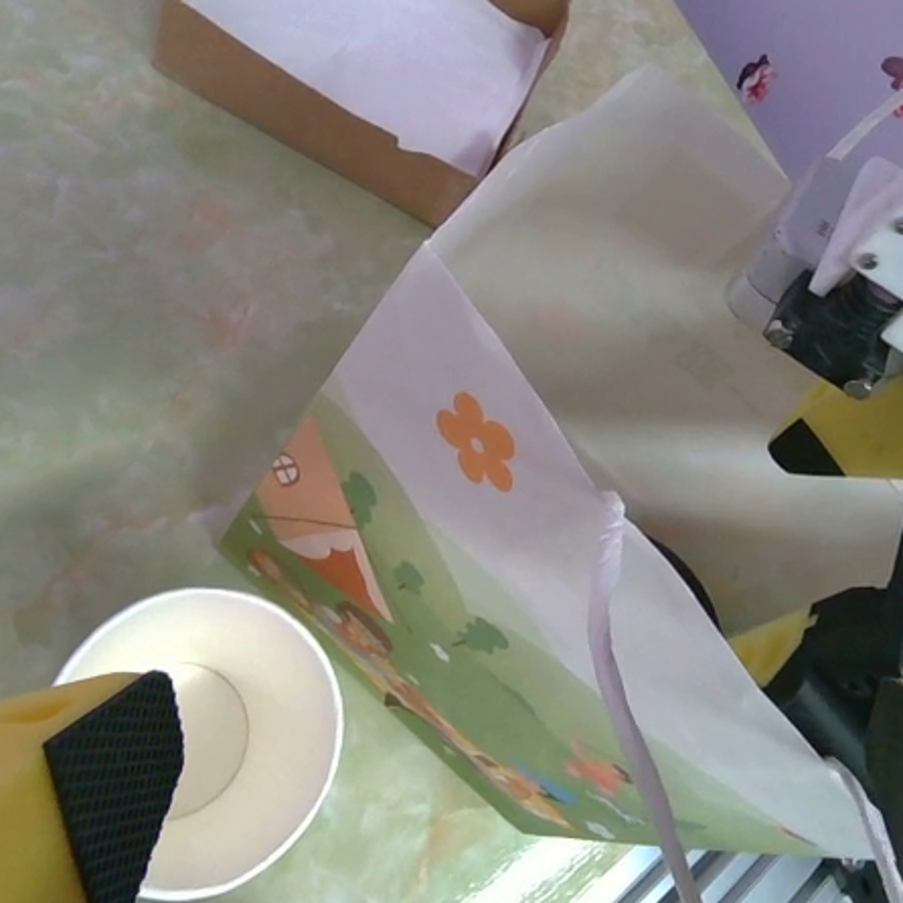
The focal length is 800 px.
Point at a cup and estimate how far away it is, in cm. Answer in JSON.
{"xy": [258, 695], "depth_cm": 32.8}
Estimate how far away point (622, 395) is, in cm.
32.4
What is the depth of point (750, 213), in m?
0.245
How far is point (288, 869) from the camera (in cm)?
34.7
